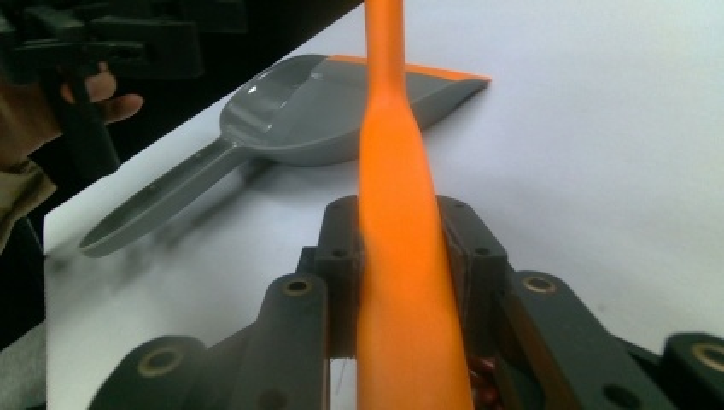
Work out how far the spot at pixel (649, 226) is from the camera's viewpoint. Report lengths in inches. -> approx. 5.5 in
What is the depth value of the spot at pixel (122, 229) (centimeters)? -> approx. 20.6 cm
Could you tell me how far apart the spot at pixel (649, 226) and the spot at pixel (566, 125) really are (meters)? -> approx. 0.072 m
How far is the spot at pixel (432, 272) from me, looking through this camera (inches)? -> approx. 3.2 in
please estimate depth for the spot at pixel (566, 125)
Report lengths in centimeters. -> approx. 19.3 cm
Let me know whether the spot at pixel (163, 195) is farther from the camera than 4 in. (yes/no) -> yes
